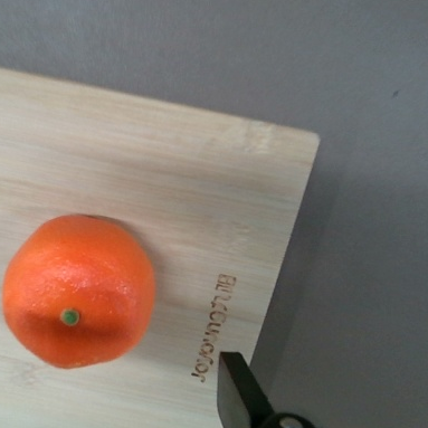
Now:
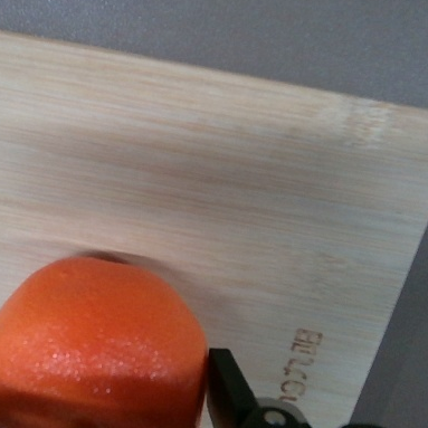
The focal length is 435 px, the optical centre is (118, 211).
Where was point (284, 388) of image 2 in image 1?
[212, 316]
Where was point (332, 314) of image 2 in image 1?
[242, 264]
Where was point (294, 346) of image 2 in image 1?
[217, 287]
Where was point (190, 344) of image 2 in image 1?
[140, 270]
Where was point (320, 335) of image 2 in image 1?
[234, 279]
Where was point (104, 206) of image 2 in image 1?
[90, 187]
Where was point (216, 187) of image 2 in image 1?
[163, 176]
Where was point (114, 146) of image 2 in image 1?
[97, 148]
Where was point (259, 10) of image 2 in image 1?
[192, 63]
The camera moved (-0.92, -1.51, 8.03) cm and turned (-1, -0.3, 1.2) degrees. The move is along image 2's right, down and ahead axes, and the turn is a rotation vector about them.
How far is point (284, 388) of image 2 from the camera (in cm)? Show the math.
Same point in image 1: (212, 316)
Lens distortion: small
With the camera's turn undone = (212, 316) rotated by (1, 0.3, -1.2) degrees = (216, 306)
Shift in y = 306 - 388 = -82 px
Pixels from centre = 306 - 211 = 95 px
Depth = (focal length × move down - pixels from centre × move ahead) / shift = (435 × (-1.51) - 95 × 8.03) / (-82) = (-656.85 - 762.85) / (-82) = -1419.7 / (-82) = 17.3 cm
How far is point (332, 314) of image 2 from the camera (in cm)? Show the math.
Same point in image 1: (242, 264)
Lens distortion: small
With the camera's turn undone = (242, 264) rotated by (1, 0.3, -1.2) degrees = (245, 254)
Shift in x = 245 - 332 = -87 px
Pixels from centre = 245 - 118 = 127 px
Depth = (focal length × move right - pixels from centre × move ahead) / shift = (435 × (-0.92) - 127 × 8.03) / (-87) = (-400.2 - 1019.81) / (-87) = -1420.01 / (-87) = 16.3 cm
